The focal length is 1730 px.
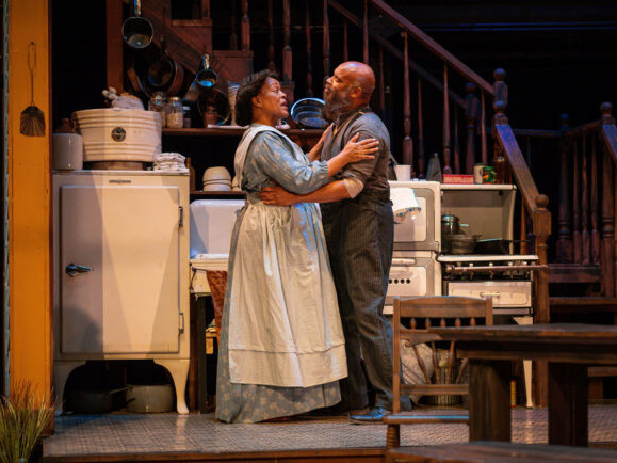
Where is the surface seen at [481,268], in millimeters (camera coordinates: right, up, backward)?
(1012, -215, -10160)

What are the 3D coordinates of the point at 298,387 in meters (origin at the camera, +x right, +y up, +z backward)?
(-0.05, -0.79, -8.77)

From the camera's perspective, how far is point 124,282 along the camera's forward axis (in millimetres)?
9793

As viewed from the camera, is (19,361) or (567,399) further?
(19,361)

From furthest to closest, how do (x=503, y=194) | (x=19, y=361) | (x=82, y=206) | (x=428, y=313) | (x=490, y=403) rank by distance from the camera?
(x=503, y=194) > (x=82, y=206) > (x=19, y=361) > (x=428, y=313) > (x=490, y=403)

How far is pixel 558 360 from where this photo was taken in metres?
4.75

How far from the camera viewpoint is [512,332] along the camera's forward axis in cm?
473

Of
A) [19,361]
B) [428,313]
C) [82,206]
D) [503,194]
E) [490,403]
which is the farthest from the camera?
[503,194]

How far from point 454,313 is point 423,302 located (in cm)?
13

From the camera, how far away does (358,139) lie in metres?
8.97

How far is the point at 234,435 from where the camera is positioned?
26.3ft

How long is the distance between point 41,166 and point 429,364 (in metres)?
3.02

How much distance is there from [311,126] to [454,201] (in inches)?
51.2

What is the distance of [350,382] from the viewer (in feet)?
30.1

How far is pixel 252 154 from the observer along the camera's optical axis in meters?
8.83

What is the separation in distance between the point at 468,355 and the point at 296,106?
21.0 ft

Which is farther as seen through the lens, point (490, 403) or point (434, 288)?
point (434, 288)

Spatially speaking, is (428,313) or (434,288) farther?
(434,288)

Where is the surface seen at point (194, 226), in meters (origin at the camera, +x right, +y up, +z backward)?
(-0.71, 0.03, -10.79)

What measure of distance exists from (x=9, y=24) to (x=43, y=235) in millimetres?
1031

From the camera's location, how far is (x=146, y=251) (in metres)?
9.83

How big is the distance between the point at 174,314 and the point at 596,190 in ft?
14.0

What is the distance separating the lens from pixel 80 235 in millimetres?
9746
